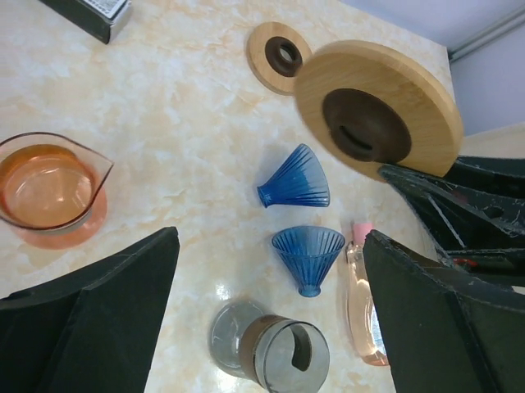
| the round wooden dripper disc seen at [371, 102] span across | 10.9 centimetres. |
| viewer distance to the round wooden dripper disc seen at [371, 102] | 19.1 centimetres. |
